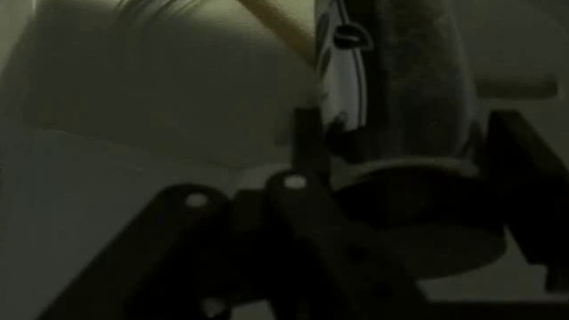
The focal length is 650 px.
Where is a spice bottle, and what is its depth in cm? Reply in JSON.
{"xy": [410, 42], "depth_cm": 17.1}
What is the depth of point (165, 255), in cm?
10.2
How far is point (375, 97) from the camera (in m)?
0.162
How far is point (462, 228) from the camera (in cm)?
14.5
